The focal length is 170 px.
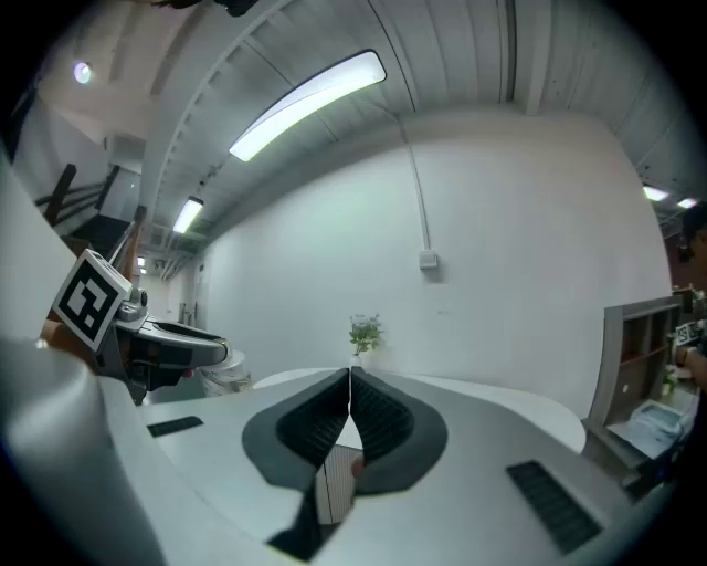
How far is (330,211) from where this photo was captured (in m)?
1.12

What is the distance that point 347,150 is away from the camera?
1.15 metres

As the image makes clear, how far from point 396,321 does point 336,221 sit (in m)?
0.75

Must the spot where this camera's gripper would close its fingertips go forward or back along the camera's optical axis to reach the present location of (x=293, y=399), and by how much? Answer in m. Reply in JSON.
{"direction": "back", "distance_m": 0.037}

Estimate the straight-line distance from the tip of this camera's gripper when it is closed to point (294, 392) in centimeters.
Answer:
3.8

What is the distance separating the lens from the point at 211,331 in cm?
201.2

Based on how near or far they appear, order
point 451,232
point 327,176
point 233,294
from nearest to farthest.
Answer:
point 451,232 < point 327,176 < point 233,294

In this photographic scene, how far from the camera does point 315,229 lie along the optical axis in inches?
46.29

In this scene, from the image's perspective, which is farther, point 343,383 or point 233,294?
point 233,294

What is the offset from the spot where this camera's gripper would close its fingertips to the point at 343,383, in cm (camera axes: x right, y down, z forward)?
(0.0, 1.2, -0.6)

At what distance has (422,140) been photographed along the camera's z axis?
851 mm

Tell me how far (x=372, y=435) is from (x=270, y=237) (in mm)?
1681

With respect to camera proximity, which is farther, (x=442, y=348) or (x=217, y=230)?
(x=217, y=230)

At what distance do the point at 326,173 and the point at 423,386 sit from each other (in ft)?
4.98

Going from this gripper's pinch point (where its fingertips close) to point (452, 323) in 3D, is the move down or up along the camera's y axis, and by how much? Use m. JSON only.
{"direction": "down", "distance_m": 0.126}

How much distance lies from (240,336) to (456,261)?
1994mm

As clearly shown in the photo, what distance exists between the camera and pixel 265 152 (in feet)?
4.12

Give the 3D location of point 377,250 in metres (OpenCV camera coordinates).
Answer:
(0.136, -0.191, 0.921)

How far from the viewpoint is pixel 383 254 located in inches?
35.36

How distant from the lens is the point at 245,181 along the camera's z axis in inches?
64.43

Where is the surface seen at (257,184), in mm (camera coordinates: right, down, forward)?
(-1177, -1243, 1722)

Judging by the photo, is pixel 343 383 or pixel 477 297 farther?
pixel 477 297

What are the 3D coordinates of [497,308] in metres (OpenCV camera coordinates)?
(0.640, 0.109, 0.600)

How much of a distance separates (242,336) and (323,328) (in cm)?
110.2

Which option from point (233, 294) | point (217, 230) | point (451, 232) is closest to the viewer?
point (451, 232)

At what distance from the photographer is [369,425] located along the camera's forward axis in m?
0.08

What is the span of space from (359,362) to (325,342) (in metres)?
0.36
